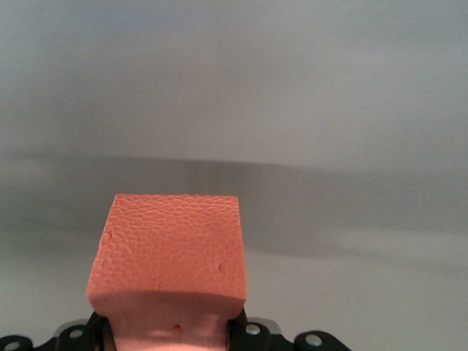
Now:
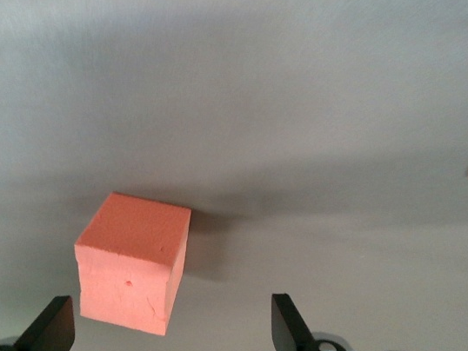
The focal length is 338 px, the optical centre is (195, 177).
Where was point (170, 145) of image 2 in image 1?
[180, 50]
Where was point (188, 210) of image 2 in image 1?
moved
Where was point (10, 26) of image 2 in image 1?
out of view
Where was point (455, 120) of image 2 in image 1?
out of view
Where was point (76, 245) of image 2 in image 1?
moved
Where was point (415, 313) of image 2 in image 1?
[419, 274]
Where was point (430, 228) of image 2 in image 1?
[461, 181]
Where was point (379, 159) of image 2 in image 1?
[425, 93]
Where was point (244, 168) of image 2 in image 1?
[265, 90]
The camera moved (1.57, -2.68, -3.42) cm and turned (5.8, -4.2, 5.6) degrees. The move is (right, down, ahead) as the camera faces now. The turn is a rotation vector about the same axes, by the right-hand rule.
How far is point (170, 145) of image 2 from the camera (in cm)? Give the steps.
Match in image 1: (180, 50)
Lens distortion: small
With the camera's turn undone = (180, 50) rotated by (-5.8, 4.2, -5.6) degrees = (195, 89)
Parallax in y = 89 - 145 = -56 px
Pixels from centre = 89 - 177 = -88 px
Depth = (focal length * move down - pixels from centre * move ahead) / parallax = (338 * (-2.68) - (-88) * (-3.42)) / (-56) = (-905.84 - 300.96) / (-56) = -1206.8 / (-56) = 21.6 cm
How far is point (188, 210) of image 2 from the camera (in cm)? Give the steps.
Match in image 1: it moved, so can't triangulate
Depth ≈ 22.6 cm
